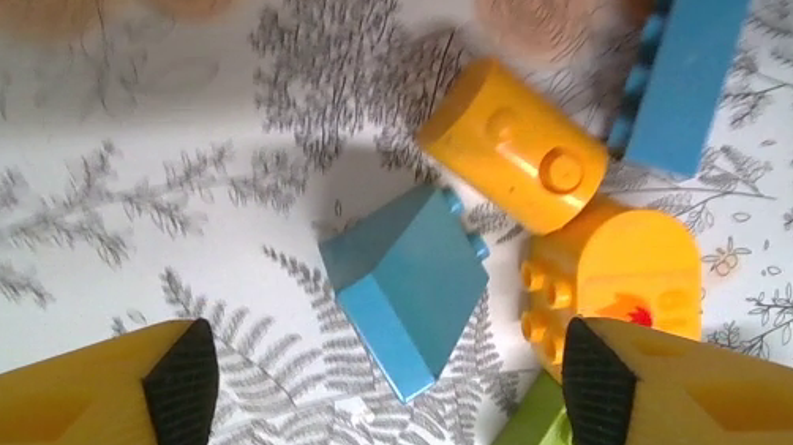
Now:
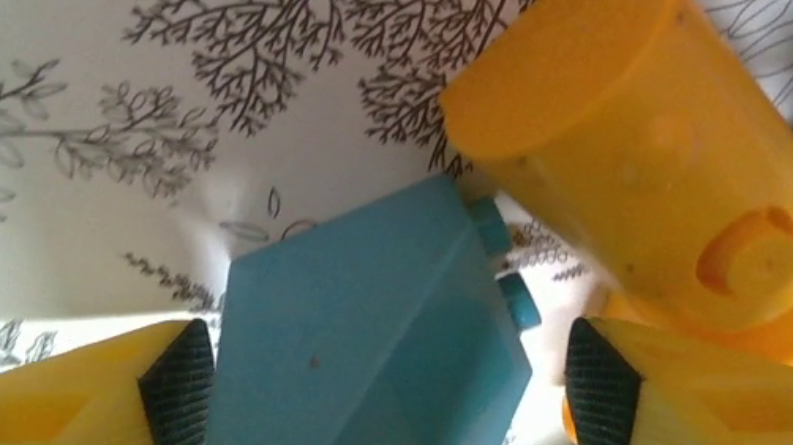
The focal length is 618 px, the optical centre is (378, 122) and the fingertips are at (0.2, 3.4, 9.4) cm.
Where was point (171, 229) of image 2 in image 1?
[286, 230]
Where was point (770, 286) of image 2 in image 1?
[573, 186]
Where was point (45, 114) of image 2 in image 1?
[225, 171]
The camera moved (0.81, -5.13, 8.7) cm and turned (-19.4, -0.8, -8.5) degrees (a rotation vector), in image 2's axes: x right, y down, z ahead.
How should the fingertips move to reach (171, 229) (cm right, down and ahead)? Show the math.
In image 1: (286, 230)
Lens distortion: small
Corrected for the turn = (286, 230) rotated by (19.4, 0.8, 8.5) degrees = (295, 5)
Shift in y = 5 - 229 = -224 px
Pixels from centre = 5 - 122 = -117 px
Depth = (focal length * move down - pixels from centre * move ahead) / shift = (618 * (-5.13) - (-117) * 8.7) / (-224) = (-3170.34 - (-1017.9)) / (-224) = -2152.44 / (-224) = 9.6 cm
Right of the camera = (x - centre x) * depth / focal length = (171 - 378) * 9.6 / 618 = -3.2 cm
Down from the camera = (y - centre y) * depth / focal length = (229 - 122) * 9.6 / 618 = 1.7 cm
Offset = (right, down, depth) - fingertips = (-3.2, 1.7, 9.6) - (0.2, 3.4, 9.4) = (-3.4, -1.7, 0.2) cm
Between the fingers? maybe
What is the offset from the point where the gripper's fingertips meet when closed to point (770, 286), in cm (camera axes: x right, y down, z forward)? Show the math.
In image 1: (573, 186)
Lens distortion: small
Corrected for the turn = (573, 186) rotated by (19.4, 0.8, 8.5) degrees = (589, 4)
Shift in y = 4 - 286 = -282 px
Pixels from centre = 4 - 122 = -118 px
Depth = (focal length * move down - pixels from centre * move ahead) / shift = (618 * (-5.13) - (-118) * 8.7) / (-282) = (-3170.34 - (-1026.6)) / (-282) = -2143.74 / (-282) = 7.6 cm
Right of the camera = (x - centre x) * depth / focal length = (770 - 378) * 7.6 / 618 = 4.8 cm
Down from the camera = (y - centre y) * depth / focal length = (286 - 122) * 7.6 / 618 = 2.0 cm
Offset = (right, down, depth) - fingertips = (4.8, 2.0, 7.6) - (0.2, 3.4, 9.4) = (4.6, -1.4, -1.8) cm
Between the fingers? no
